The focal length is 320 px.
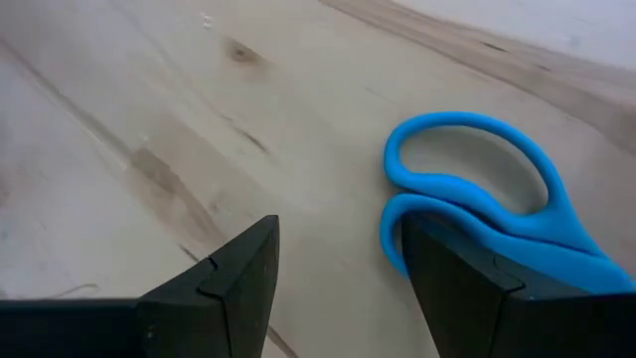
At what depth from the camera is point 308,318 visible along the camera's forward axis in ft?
0.395

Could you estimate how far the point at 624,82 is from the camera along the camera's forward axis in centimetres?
9.7

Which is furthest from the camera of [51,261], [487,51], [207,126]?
[51,261]

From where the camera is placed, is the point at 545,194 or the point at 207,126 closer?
the point at 545,194

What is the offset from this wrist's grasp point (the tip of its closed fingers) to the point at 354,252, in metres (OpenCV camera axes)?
(0.003, 0.009, 0.009)

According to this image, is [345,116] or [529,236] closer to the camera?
[529,236]

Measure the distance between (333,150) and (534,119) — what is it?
6.8 cm

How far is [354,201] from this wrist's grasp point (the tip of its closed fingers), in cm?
1.5

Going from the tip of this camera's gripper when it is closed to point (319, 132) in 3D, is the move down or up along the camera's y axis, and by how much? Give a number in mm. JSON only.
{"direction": "up", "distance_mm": 36}

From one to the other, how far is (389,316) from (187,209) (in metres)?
0.096

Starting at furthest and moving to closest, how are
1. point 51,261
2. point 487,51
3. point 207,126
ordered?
point 51,261, point 207,126, point 487,51

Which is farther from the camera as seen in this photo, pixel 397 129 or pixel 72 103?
pixel 72 103

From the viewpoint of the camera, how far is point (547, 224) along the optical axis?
8.8cm

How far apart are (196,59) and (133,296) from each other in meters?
0.116

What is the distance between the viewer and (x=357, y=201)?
120mm

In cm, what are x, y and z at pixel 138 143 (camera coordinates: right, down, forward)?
(-8.9, -1.6, 16.1)

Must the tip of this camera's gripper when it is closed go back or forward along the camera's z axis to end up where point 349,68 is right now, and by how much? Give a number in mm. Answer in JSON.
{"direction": "forward", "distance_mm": 19}

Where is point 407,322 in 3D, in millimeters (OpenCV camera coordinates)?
(31, 49, 109)

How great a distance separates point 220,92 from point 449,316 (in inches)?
4.98

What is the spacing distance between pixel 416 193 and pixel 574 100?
5.8cm

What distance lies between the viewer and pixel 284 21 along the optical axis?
140mm

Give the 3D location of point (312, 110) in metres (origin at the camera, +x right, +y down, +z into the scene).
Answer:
(-0.001, -0.027, 0.131)

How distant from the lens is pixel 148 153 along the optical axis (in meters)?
0.158

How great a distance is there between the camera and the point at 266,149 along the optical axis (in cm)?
13.6

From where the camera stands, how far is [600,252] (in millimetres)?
84

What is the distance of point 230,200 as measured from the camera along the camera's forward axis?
139 mm

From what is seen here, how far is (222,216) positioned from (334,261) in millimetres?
53
